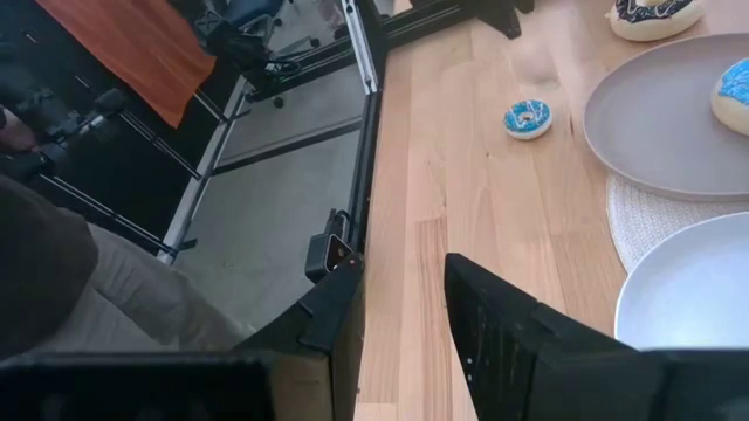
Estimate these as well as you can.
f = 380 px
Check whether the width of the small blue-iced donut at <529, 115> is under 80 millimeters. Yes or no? Yes.
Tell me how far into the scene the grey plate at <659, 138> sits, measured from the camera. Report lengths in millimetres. 341 millimeters.
